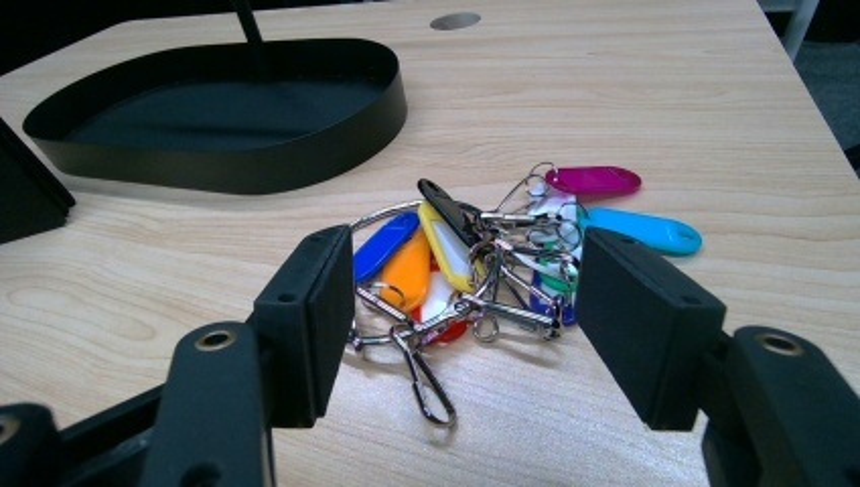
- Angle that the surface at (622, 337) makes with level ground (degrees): 79
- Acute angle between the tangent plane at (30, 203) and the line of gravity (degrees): 13
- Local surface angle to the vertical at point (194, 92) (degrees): 88
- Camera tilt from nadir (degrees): 47
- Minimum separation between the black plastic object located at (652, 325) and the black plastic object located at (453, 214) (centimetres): 6
